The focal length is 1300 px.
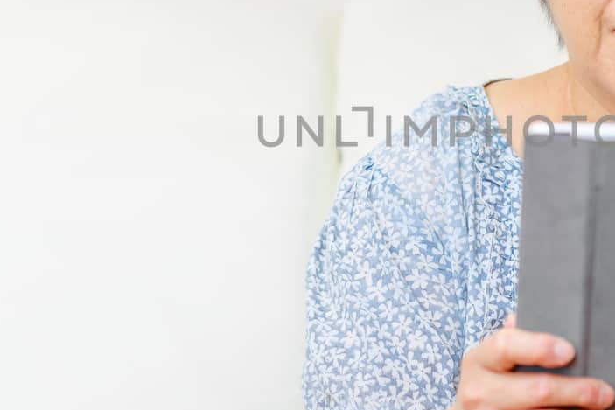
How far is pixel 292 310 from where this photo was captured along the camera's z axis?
1493mm

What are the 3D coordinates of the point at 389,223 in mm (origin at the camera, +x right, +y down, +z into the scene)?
(76, 17, 1203)

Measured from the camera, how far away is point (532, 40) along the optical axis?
5.09ft

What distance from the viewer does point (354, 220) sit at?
1.22 meters

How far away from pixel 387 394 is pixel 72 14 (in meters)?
0.71

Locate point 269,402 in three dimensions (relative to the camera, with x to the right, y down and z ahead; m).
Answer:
(-0.04, 0.22, 1.48)

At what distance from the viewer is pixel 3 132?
5.00ft

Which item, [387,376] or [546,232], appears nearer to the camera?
[546,232]

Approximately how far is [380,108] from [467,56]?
0.41 ft

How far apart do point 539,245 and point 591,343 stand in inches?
2.9

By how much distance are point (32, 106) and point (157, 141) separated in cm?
15

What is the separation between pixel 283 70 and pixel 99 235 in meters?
0.29

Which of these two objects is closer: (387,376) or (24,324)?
(387,376)

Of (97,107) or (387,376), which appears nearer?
(387,376)

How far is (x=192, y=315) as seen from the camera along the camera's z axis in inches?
58.6

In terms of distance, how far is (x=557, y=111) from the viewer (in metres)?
1.29

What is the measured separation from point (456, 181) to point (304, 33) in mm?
460

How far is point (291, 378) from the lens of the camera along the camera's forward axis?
1.49 metres

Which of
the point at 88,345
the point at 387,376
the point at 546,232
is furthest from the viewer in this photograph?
the point at 88,345

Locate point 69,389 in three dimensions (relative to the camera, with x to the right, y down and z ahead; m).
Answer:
(-0.26, 0.20, 1.48)

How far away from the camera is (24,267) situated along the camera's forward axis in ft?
4.90

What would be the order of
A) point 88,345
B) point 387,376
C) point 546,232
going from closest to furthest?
point 546,232, point 387,376, point 88,345

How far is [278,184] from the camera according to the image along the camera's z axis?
1.52m
